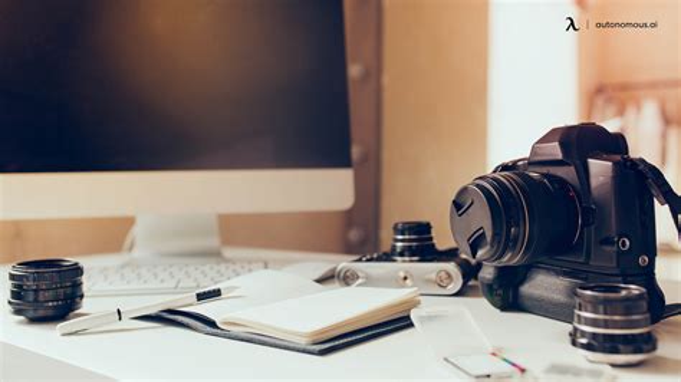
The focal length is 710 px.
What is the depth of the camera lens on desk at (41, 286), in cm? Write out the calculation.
Endpoints: (9, 290), (83, 290)
Physical size ~ 6.3 cm
Size in the image = 83 - 9 = 74 px
Distance from the camera = focal length * physical size / size in the image = 710 * 6.3 / 74 = 60.4 cm
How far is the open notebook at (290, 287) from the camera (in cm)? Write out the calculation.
Endpoints: (139, 318), (411, 325)
Physical size ~ 21.8 cm
Size in the image = sqrt((411 - 139)**2 + (325 - 318)**2) = 272 px
Distance from the camera = focal length * physical size / size in the image = 710 * 21.8 / 272 = 56.9 cm
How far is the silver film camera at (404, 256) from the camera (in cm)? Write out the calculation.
Endpoints: (340, 264), (473, 278)
Physical size ~ 14.1 cm
Size in the image = sqrt((473 - 340)**2 + (278 - 264)**2) = 134 px
Distance from the camera = focal length * physical size / size in the image = 710 * 14.1 / 134 = 74.7 cm
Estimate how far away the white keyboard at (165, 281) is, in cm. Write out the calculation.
Endpoints: (85, 273), (268, 267)
Physical size ~ 20.0 cm
Size in the image = sqrt((268 - 85)**2 + (273 - 267)**2) = 183 px
Distance from the camera = focal length * physical size / size in the image = 710 * 20.0 / 183 = 77.6 cm
